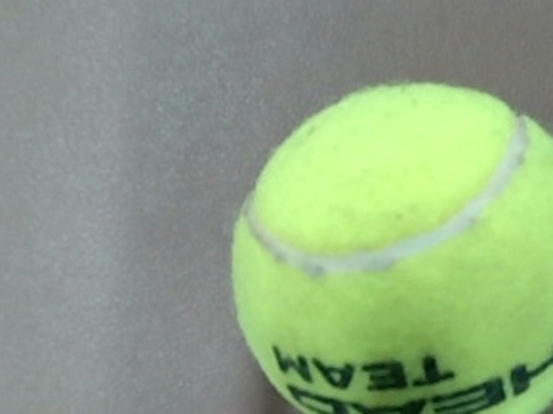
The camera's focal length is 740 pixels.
[request] how far away is the spot at pixel (227, 296) from the camera in this shot
A rough figure will do.
[reply] 164mm.
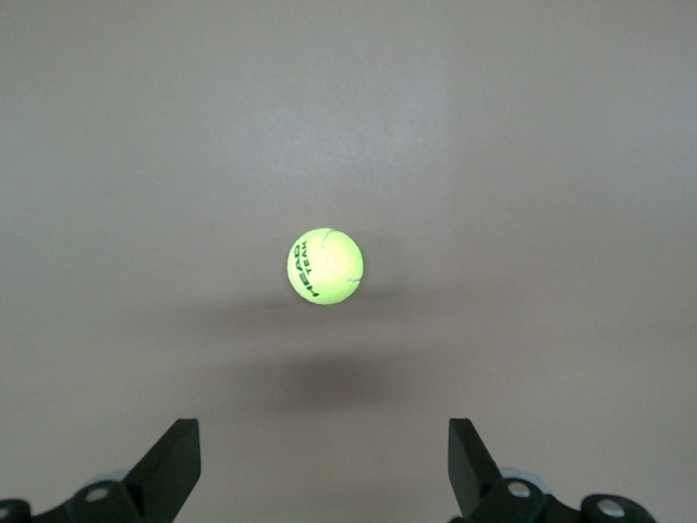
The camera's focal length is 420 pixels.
[request] how far away is the spot at pixel (139, 385) from the camera in this shot
A rough figure will do.
[reply] 401mm.
